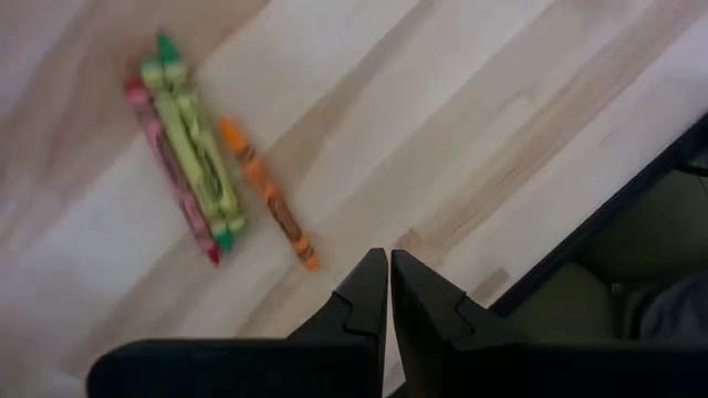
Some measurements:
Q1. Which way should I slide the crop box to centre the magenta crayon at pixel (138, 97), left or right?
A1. Left.

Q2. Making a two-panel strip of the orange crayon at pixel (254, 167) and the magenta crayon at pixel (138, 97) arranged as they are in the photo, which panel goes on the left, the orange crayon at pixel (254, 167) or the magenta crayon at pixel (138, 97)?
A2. The magenta crayon.

